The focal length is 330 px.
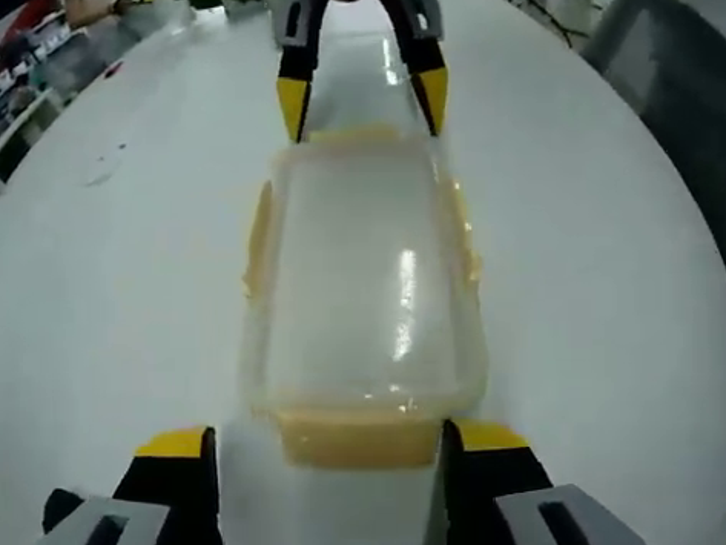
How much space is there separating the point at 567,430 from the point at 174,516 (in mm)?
152

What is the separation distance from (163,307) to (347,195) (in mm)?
131

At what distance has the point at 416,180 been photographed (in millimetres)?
194

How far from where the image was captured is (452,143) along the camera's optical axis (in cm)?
21.1

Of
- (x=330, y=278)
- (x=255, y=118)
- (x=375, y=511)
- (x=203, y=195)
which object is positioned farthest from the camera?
(x=255, y=118)

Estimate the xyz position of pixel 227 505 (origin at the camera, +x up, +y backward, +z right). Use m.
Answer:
(-0.107, -0.110, -0.058)

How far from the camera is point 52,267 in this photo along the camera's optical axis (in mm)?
203

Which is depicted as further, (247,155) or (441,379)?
(247,155)

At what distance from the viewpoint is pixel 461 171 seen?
19.7 centimetres

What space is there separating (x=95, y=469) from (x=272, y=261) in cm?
17.1

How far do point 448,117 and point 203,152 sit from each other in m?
0.205

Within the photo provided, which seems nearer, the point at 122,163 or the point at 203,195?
the point at 203,195

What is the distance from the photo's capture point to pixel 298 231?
0.600 ft

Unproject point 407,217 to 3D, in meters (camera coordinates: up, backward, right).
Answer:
(0.031, -0.180, 0.025)

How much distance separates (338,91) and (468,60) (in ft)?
0.501

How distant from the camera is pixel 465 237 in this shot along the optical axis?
0.526 ft

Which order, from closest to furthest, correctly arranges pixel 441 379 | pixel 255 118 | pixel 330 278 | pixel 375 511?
1. pixel 375 511
2. pixel 441 379
3. pixel 330 278
4. pixel 255 118

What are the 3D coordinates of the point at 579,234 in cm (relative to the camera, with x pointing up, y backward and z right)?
(2.3, -16.4, 13.1)

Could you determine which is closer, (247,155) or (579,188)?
(579,188)

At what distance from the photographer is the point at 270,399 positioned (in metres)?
0.136

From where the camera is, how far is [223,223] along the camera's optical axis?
194mm

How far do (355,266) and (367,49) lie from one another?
296mm

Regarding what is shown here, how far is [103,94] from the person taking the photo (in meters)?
0.472
